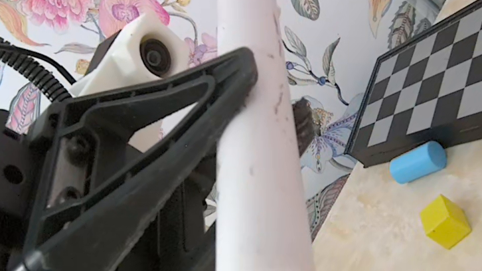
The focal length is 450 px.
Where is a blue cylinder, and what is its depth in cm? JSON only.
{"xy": [420, 161], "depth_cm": 47.6}
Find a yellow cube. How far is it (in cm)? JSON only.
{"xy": [447, 227], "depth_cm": 40.1}
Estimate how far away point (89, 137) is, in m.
0.15
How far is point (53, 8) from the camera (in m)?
0.58
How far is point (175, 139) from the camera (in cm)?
12.6
